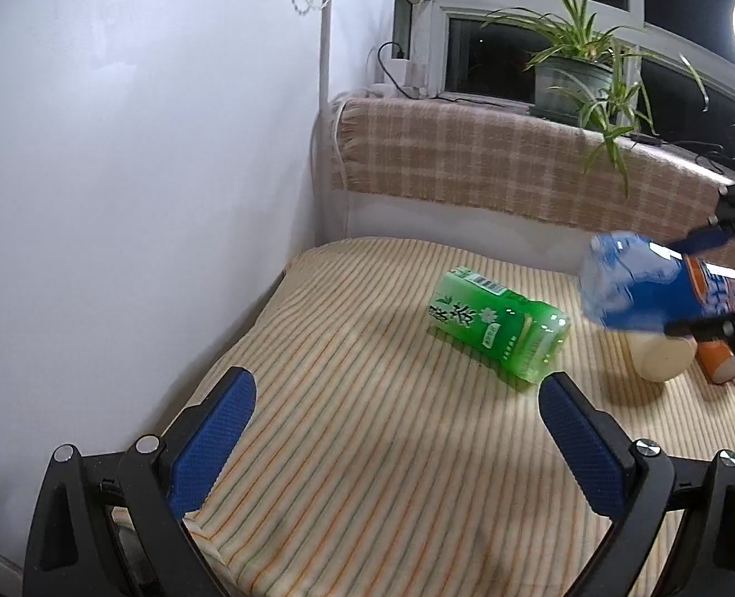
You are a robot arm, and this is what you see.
Q1. Give me the range from the camera to the surface at (562, 126). Answer in a sentence.
A1. Measured from the camera, the surface at (562, 126) is 13.6 inches away.

Q2. distance camera the coarser checked blanket at (504, 162)
Answer in a sentence.
A2. The depth of the coarser checked blanket at (504, 162) is 15.4 inches.

Q3. The wall at (130, 173) to the coarser checked blanket at (504, 162), how far? Answer in a sentence.
A3. The vector from the wall at (130, 173) to the coarser checked blanket at (504, 162) has a length of 16.1 inches.

Q4. what depth is the soft woven cloth at (370, 458) at
Answer in a sentence.
A4. From the viewpoint of this photo, the soft woven cloth at (370, 458) is 8.2 inches away.

Q5. I'd like to know the distance between the surface at (389, 25) and the surface at (562, 126). Answer in a sentence.
A5. The surface at (562, 126) lies at a distance from the surface at (389, 25) of about 18.6 inches.

Q6. The wall at (130, 173) further away than the surface at (383, 161)? Return a boolean.
A6. false

Q7. i need the depth for the surface at (512, 164)
Answer in a sentence.
A7. Measured from the camera, the surface at (512, 164) is 15.4 inches away.

Q8. which one is more distant the surface at (278, 41) or the surface at (389, 25)
Answer in a sentence.
A8. From the camera's viewpoint, the farther of the surface at (278, 41) and the surface at (389, 25) is the surface at (389, 25).

